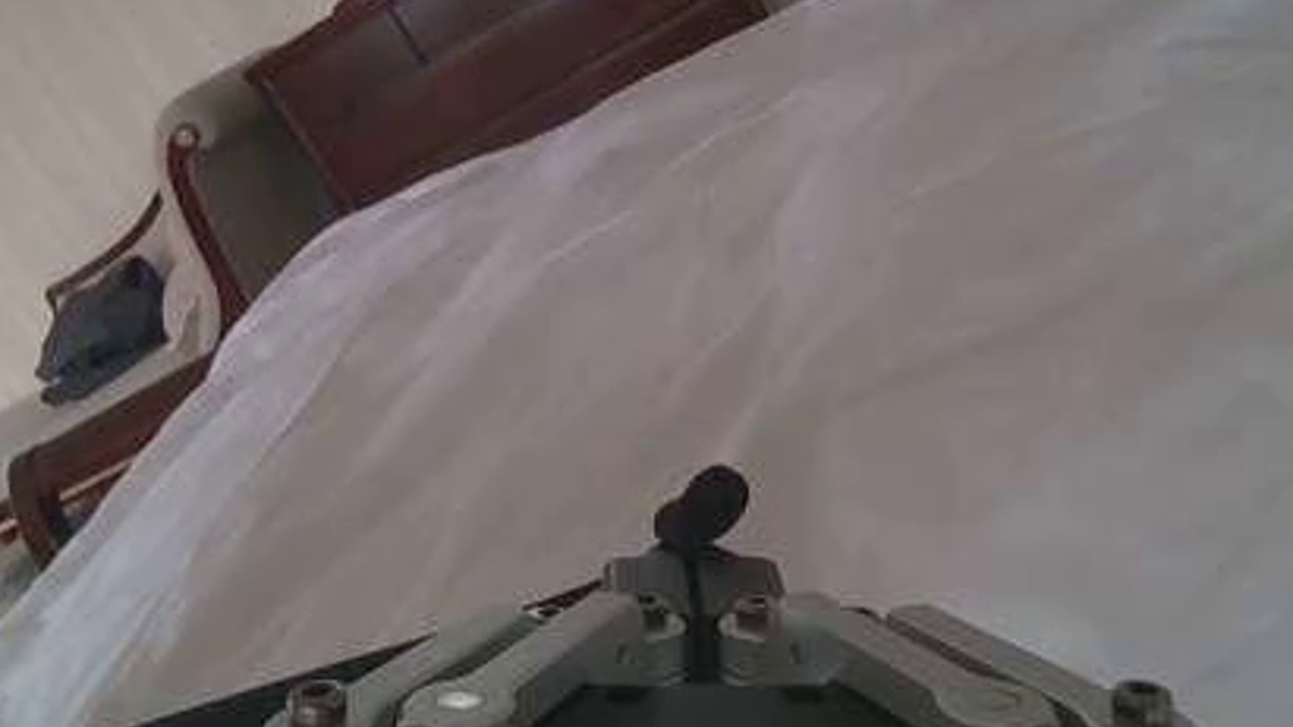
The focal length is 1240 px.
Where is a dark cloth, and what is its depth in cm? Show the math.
Pixel: (111, 319)
Endpoints: (38, 367), (163, 293)
Span in the image = √((163 − 38)² + (367 − 293)²) = 145 px
True span ≈ 39.9 cm
Depth = focal length × true span ÷ span in the image = 1240 × 39.9 ÷ 145 = 341.2 cm
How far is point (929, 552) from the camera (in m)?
0.388
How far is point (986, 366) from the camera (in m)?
0.456
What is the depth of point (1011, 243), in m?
0.524
